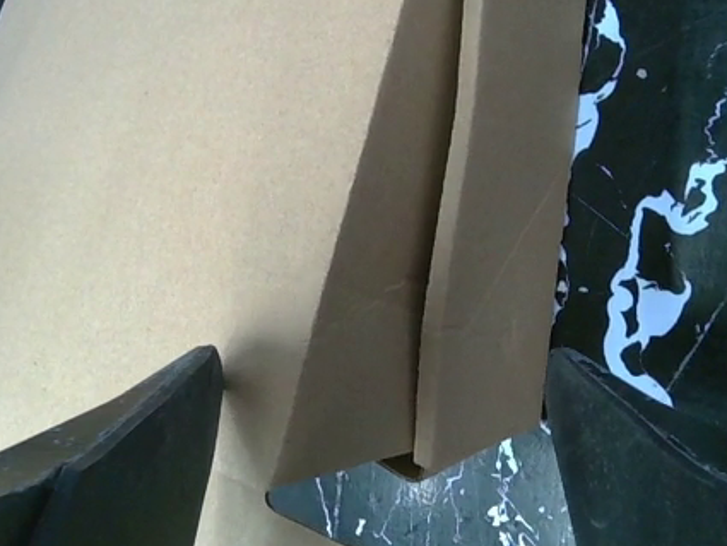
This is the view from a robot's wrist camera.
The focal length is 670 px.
<question>Depth estimate for the point at <132, 168>, please. Answer in a sentence.</question>
<answer>The scene depth at the point at <132, 168> is 205 mm.</answer>
<question>How much farther from the camera is the point at <392, 521> than the point at <177, 430>? Answer in a sentence.</question>
<answer>The point at <392, 521> sits deeper in the scene than the point at <177, 430>, by 145 mm.</answer>
<question>Compute the depth of the point at <218, 490> in camera coordinates. Answer in a sentence.</question>
<answer>In camera coordinates, the point at <218, 490> has a depth of 149 mm.</answer>
<question>Is it the case that the point at <582, 320> lies farther from the camera than the point at <265, 180>? Return a boolean.</question>
<answer>true</answer>
<question>What's the distance from my viewpoint to the point at <579, 300>? Answer in a sentence.</question>
<answer>Measured from the camera, the point at <579, 300> is 206 mm away.</answer>
